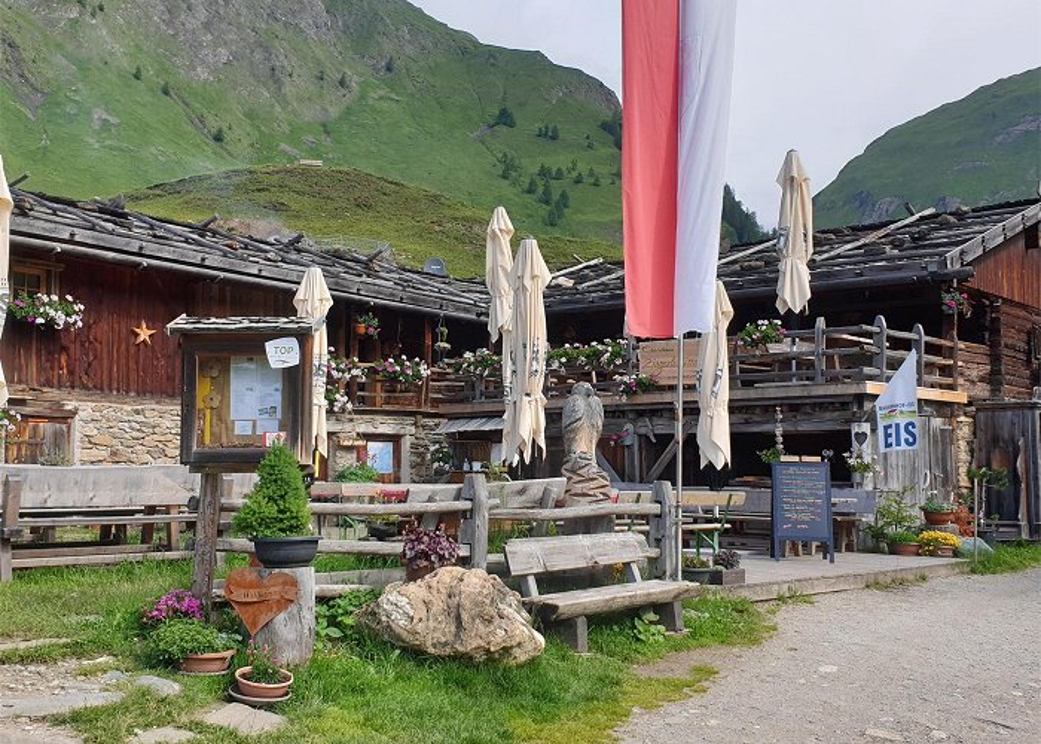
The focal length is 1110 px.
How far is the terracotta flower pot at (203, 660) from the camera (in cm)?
643.0
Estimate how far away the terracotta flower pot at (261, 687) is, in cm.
602.7
